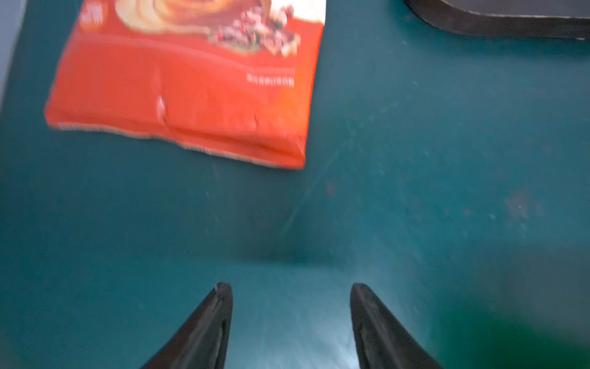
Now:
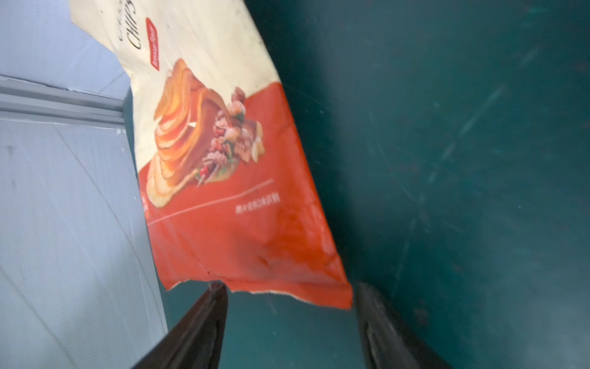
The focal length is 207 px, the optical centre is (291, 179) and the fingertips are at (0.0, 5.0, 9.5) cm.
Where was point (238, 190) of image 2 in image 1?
[253, 65]
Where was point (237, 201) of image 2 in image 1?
[249, 70]
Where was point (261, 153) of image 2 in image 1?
[293, 53]
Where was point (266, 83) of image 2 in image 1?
[315, 19]
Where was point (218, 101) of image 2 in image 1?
[265, 1]
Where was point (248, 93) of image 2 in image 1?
[296, 15]
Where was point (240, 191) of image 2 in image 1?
[255, 66]
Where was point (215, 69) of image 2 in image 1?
out of view
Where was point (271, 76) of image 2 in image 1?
[321, 18]
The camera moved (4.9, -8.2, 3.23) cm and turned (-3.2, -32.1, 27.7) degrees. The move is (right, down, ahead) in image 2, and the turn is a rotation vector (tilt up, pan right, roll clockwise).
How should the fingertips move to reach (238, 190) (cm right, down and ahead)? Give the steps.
Same point in image 1: (253, 65)
Lens distortion: small
Without the rotation = (253, 65) rotated by (3.2, 32.1, -27.7) degrees = (314, 55)
Disparity in y = 55 - 190 = -135 px
Pixels from centre = 55 - 179 = -124 px
Depth = (focal length × move down - pixels from centre × move ahead) / disparity = (207 × (-8.2) - (-124) × 3.23) / (-135) = (-1697.4 - (-400.52)) / (-135) = -1296.88 / (-135) = 9.6 cm
Right of the camera = (x - centre x) × depth / focal length = (238 - 291) × 9.6 / 207 = -2.5 cm
Down from the camera = (y - centre y) × depth / focal length = (190 - 179) × 9.6 / 207 = 0.5 cm
Offset = (right, down, depth) - fingertips = (-2.5, 0.5, 9.6) - (0.0, 5.0, 9.5) = (-2.5, -4.5, 0.1) cm
Between the fingers? no
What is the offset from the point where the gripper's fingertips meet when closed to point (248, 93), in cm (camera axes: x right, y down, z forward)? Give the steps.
Same point in image 1: (296, 15)
Lens distortion: small
Without the rotation = (296, 15) rotated by (3.2, 32.1, -27.7) degrees = (327, -27)
Disparity in y = -27 - 93 = -120 px
Pixels from centre = -27 - 179 = -206 px
Depth = (focal length × move down - pixels from centre × move ahead) / disparity = (207 × (-8.2) - (-206) × 3.23) / (-120) = (-1697.4 - (-665.38)) / (-120) = -1032.02 / (-120) = 8.6 cm
Right of the camera ≈ -1.8 cm
Down from the camera ≈ -3.4 cm
Offset = (right, down, depth) - fingertips = (-1.8, -3.4, 8.6) - (0.0, 5.0, 9.5) = (-1.8, -8.4, -0.9) cm
Between the fingers? no
